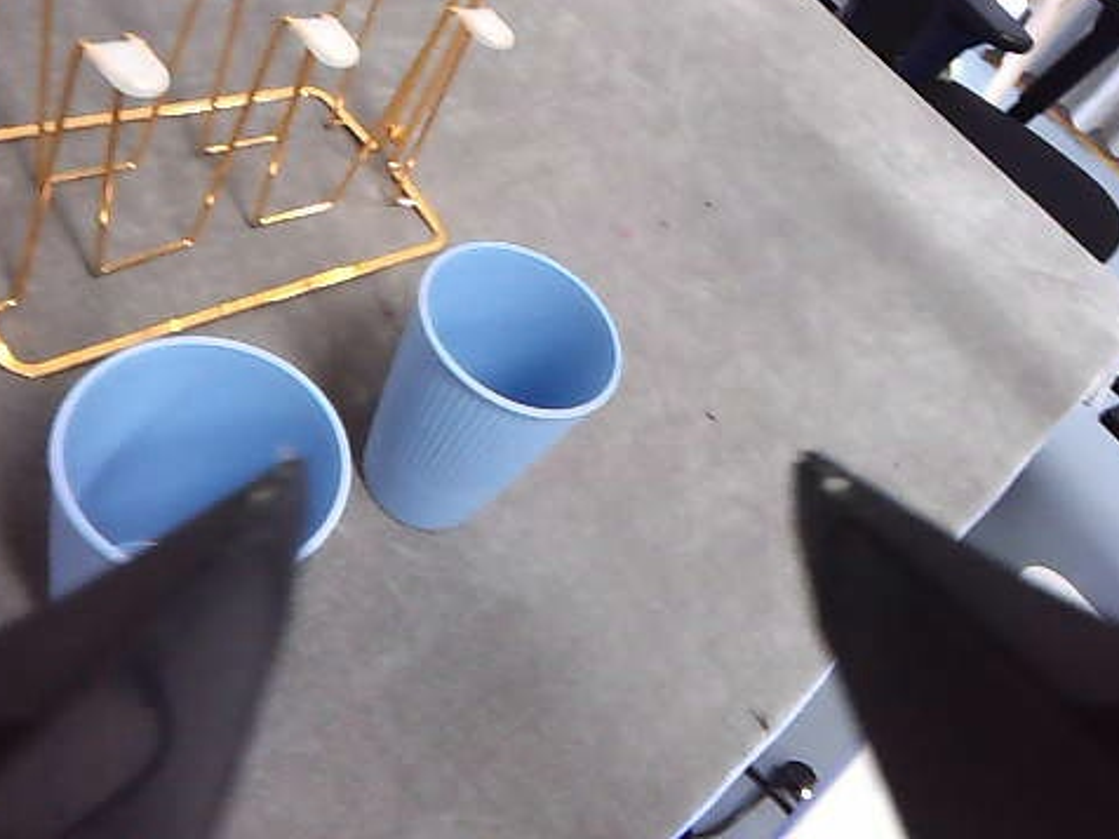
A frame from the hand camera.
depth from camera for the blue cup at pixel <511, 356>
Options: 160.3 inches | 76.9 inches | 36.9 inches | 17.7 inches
17.7 inches

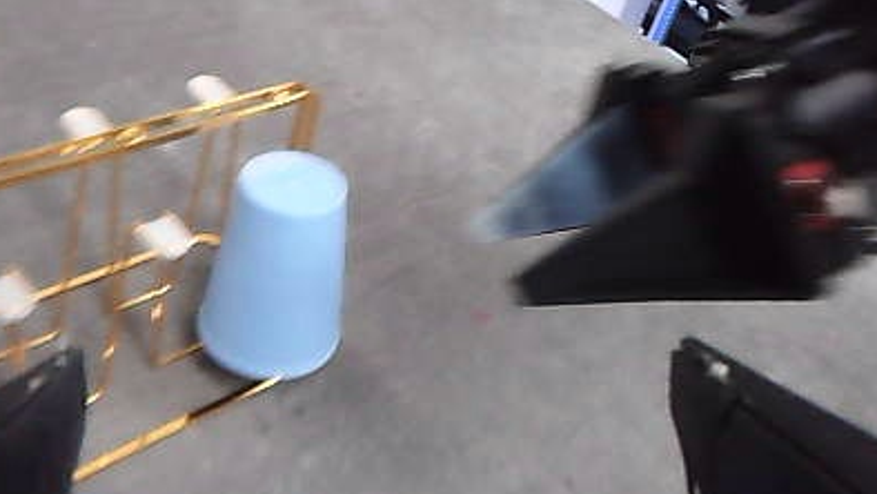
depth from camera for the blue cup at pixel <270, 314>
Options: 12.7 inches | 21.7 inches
21.7 inches

